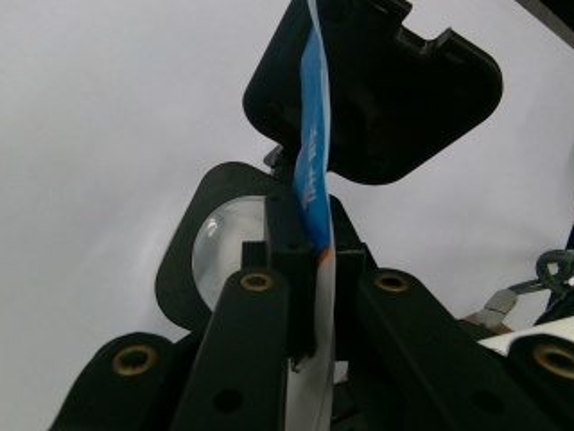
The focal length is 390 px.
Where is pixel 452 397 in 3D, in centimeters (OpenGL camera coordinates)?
(2.1, -2.4, -5.2)

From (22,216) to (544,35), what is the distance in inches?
17.84

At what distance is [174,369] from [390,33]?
0.353ft

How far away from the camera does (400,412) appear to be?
0.064m

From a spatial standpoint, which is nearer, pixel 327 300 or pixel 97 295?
pixel 327 300

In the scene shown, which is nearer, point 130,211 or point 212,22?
point 130,211

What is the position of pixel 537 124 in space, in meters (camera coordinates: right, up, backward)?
(0.217, 0.079, -0.352)

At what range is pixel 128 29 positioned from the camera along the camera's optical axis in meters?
0.245

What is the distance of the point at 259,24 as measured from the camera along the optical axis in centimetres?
27.8

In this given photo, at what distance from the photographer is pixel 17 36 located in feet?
0.726

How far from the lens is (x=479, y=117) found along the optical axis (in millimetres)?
132

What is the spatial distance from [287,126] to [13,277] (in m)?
0.169

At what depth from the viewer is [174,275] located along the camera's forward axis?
0.498ft

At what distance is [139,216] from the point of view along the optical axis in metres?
0.228

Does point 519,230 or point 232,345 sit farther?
point 519,230

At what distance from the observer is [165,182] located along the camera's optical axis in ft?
0.776

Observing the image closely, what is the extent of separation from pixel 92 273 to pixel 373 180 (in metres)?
0.161
